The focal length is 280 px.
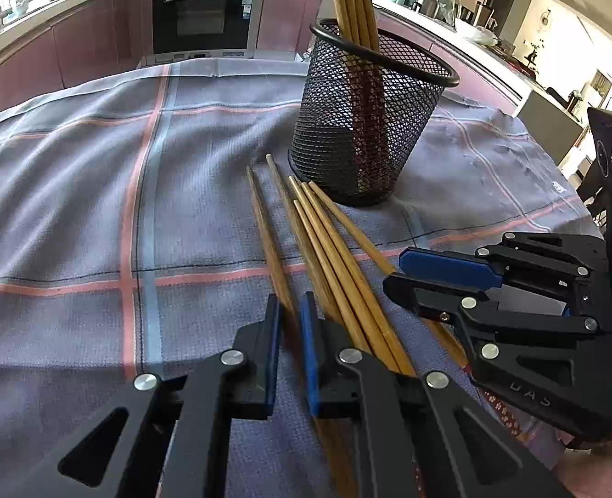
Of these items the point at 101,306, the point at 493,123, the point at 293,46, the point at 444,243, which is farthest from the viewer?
the point at 293,46

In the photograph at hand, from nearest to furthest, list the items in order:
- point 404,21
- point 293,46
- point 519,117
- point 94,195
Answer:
point 94,195, point 519,117, point 404,21, point 293,46

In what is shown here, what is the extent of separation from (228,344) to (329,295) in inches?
2.09

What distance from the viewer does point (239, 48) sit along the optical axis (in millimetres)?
1810

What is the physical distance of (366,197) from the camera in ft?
0.577

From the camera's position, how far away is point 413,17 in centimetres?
73.4

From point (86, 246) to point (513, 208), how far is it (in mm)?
353

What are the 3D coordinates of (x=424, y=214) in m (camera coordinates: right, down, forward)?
(0.085, -0.023, 0.188)

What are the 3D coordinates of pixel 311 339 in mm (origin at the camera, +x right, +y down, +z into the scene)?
(2, 31, 95)

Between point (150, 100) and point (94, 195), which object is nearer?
point (94, 195)

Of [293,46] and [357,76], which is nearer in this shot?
[357,76]

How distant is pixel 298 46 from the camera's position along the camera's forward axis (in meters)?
1.899

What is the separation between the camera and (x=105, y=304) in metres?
0.107

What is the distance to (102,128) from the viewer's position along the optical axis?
165mm

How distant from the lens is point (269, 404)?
2.71 inches

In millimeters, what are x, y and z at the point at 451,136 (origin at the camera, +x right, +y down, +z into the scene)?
(167, -123, 271)

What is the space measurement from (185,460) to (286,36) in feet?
8.133

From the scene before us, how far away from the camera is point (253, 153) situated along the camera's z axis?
18.2 cm

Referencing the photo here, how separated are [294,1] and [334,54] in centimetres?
226.0

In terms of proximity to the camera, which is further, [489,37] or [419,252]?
[489,37]

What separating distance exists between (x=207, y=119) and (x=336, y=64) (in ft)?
0.396

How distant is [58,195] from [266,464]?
0.186m

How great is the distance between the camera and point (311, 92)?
141 mm
